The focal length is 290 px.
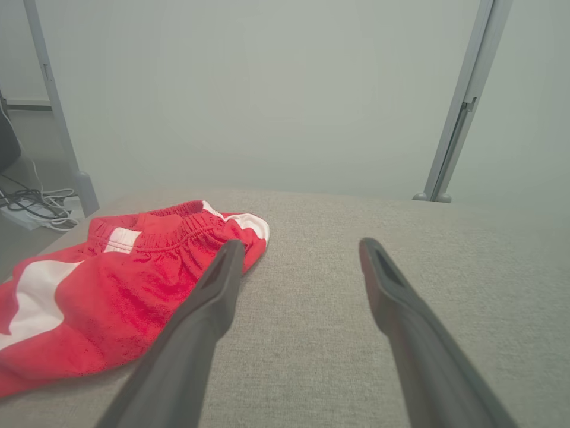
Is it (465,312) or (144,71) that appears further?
(144,71)

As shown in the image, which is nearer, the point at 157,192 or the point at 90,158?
the point at 157,192

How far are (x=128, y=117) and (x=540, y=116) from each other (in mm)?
1058

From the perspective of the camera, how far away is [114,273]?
21.8 cm

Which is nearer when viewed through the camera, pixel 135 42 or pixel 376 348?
pixel 376 348

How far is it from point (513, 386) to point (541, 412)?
20mm

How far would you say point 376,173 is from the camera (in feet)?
2.616

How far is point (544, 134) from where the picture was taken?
720 millimetres

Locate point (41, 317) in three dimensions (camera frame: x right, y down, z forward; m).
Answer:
(-0.164, 0.070, 0.205)

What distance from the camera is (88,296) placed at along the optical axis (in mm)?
201

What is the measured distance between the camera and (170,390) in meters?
0.060

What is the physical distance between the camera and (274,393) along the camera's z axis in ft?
0.620

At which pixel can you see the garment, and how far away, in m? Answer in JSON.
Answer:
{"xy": [105, 285], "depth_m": 0.212}

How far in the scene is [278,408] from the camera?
0.182 meters

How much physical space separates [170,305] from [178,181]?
26.64 inches

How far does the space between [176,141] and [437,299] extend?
0.719m

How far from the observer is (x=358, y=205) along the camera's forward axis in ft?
1.424

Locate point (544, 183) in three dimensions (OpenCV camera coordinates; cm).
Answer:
(75.8, -8.7, 79.1)
